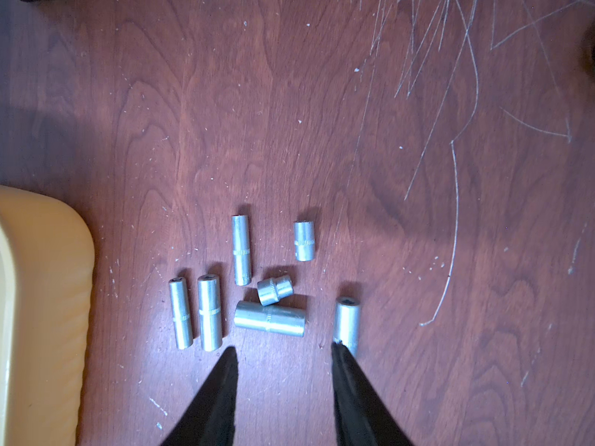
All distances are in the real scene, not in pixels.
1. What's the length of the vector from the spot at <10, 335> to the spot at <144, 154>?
12.3 centimeters
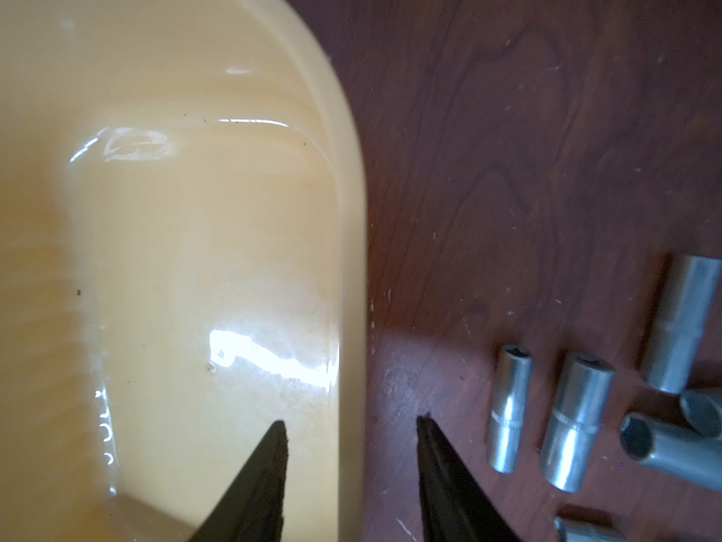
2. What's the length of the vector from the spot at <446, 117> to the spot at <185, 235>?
12.1 centimeters
